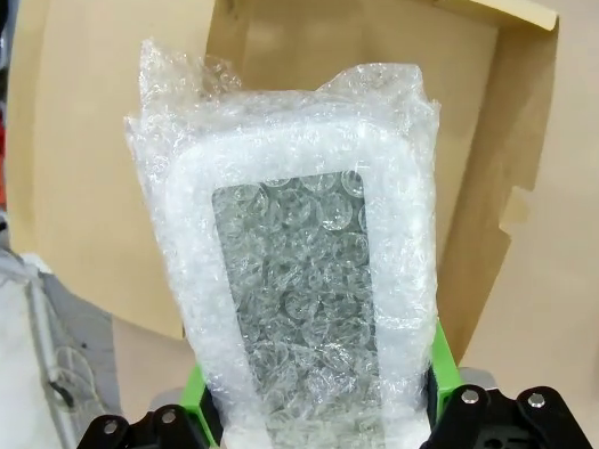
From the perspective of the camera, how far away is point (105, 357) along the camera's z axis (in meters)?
1.414

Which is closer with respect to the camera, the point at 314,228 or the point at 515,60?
the point at 314,228

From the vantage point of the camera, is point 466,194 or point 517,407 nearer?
point 517,407

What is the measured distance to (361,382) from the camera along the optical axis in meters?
0.113

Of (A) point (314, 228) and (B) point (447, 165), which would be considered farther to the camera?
(B) point (447, 165)

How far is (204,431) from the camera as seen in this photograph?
0.357 feet

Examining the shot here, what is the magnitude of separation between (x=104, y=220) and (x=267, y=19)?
175 millimetres

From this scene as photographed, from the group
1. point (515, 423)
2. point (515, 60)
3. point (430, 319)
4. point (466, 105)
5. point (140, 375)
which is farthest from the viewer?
point (140, 375)

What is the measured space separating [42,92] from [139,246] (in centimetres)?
14.9

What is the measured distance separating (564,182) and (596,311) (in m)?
0.148

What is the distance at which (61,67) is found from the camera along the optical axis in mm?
243

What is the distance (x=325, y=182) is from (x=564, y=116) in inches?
11.14

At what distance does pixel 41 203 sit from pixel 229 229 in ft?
0.842

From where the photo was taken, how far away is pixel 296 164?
0.316 feet

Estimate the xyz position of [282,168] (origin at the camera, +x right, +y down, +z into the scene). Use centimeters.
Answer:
(-0.4, -1.3, 9.7)

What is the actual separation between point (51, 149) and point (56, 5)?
109mm

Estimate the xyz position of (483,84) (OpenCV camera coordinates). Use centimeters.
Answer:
(13.5, -10.4, 27.4)

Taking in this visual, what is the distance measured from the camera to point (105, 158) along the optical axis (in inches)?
9.22

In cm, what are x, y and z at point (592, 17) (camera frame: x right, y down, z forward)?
(23.7, -17.1, 24.6)

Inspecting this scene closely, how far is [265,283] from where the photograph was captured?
10.5cm

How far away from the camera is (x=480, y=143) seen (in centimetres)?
27.4

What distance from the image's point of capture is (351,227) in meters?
0.099

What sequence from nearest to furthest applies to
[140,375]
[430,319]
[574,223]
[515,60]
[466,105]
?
1. [430,319]
2. [515,60]
3. [466,105]
4. [574,223]
5. [140,375]
